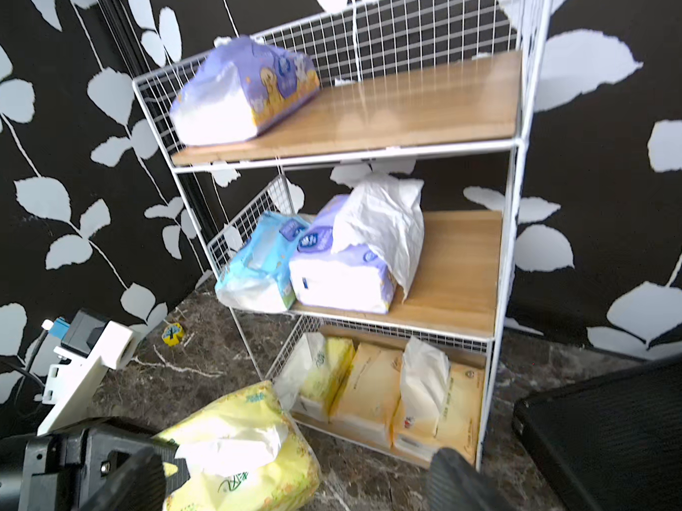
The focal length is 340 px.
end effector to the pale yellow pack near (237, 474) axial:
9.3 cm
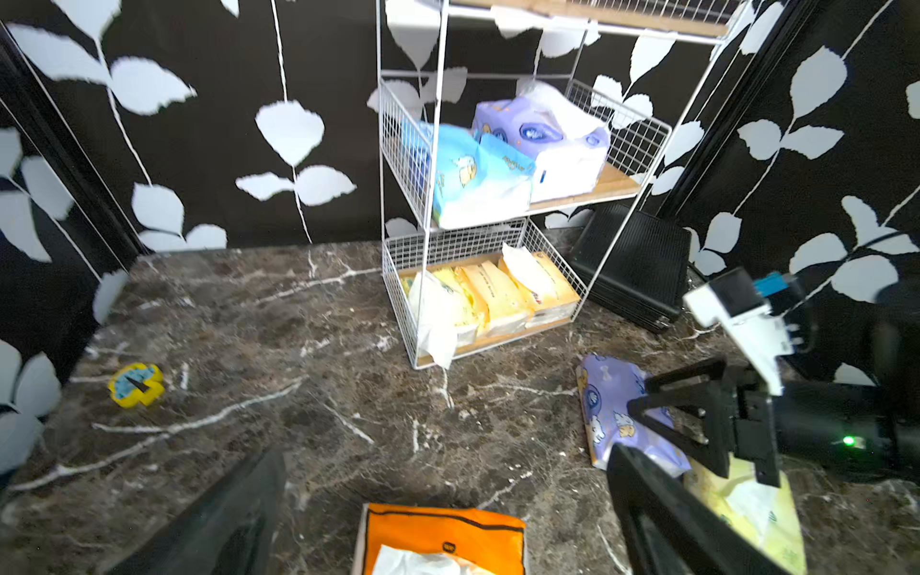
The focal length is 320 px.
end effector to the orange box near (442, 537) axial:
9.2 cm
